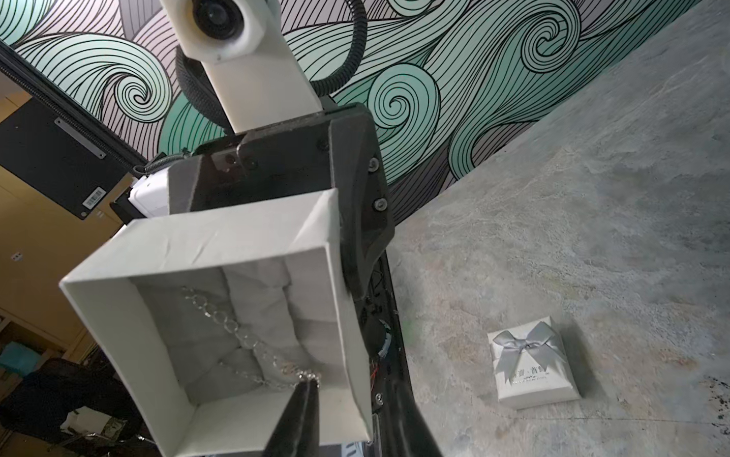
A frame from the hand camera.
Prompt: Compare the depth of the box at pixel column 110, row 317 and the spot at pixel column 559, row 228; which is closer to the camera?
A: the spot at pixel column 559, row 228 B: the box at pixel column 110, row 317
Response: B: the box at pixel column 110, row 317

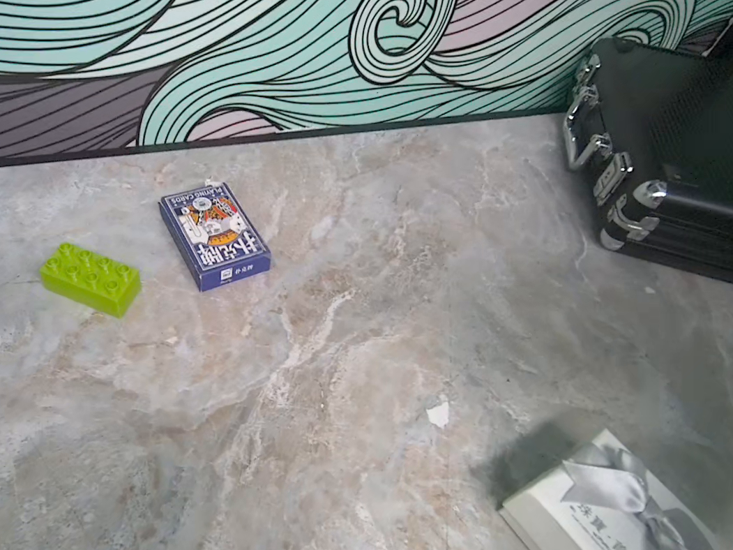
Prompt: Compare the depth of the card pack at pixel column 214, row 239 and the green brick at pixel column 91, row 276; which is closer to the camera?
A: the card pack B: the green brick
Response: B: the green brick

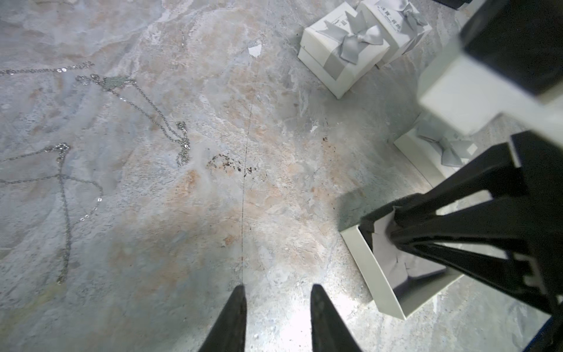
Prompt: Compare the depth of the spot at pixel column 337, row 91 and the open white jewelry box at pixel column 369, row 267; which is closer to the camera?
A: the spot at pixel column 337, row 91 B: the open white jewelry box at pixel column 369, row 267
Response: B: the open white jewelry box at pixel column 369, row 267

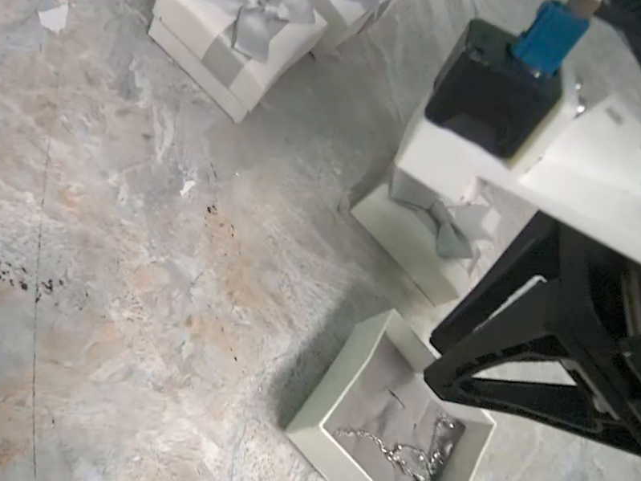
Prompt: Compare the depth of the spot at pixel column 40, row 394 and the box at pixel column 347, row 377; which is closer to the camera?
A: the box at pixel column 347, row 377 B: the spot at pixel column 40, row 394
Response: B: the spot at pixel column 40, row 394

